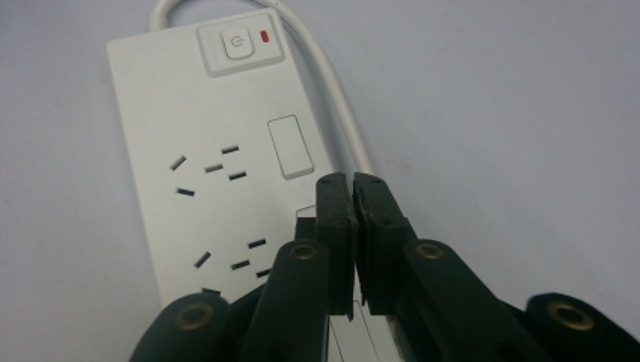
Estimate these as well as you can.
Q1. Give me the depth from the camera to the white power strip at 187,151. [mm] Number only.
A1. 145

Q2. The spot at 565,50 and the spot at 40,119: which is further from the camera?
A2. spot at 565,50

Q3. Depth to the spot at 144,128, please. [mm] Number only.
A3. 146

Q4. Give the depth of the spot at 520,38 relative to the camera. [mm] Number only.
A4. 204

